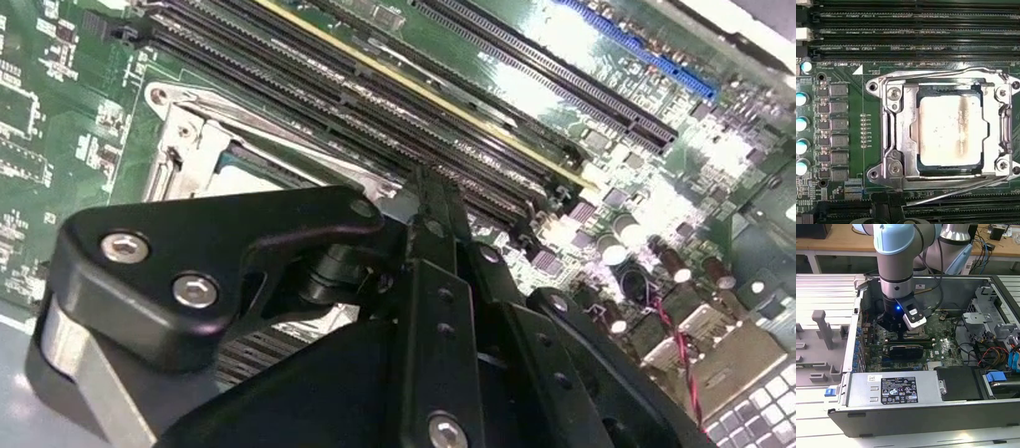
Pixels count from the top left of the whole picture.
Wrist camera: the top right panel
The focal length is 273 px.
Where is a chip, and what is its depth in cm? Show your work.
Pixel: (947, 132)
Endpoints: (952, 95), (952, 166)
Apparent size = 166 - 95 = 71 px
Real size: about 4.5 cm
Depth = focal length * real size / apparent size = 273 * 4.5 / 71 = 17.3 cm
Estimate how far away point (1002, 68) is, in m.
0.178
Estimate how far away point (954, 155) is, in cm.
17.0
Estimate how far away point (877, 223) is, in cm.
11.4
